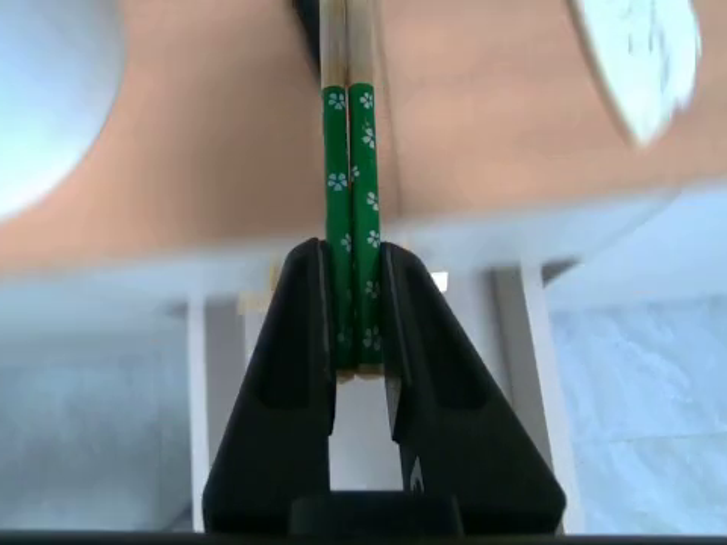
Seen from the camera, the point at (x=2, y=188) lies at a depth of 9.1 inches.
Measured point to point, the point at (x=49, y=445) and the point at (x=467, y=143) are 44.8 inches apart.
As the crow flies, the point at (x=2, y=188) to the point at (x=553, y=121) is 10.6 inches.
